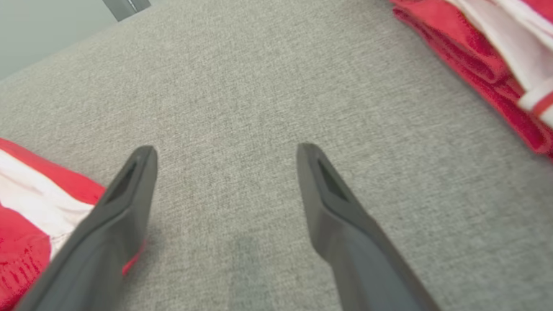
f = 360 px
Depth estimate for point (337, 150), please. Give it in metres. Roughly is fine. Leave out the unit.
0.15
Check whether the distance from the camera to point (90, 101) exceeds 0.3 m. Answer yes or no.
no
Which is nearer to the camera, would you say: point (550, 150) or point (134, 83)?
point (550, 150)
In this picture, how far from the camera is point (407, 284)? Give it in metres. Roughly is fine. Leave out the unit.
0.07
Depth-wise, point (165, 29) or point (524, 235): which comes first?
point (524, 235)
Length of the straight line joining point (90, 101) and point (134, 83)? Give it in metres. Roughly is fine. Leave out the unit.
0.03
